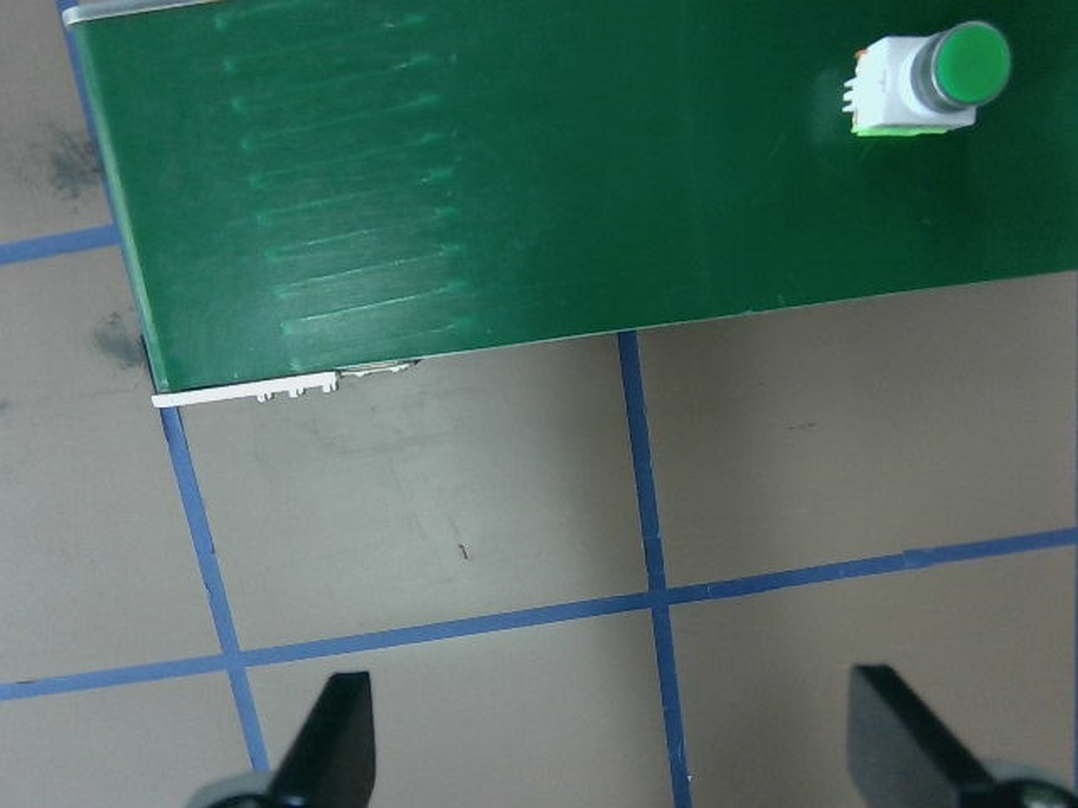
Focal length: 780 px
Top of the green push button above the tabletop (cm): 11.5
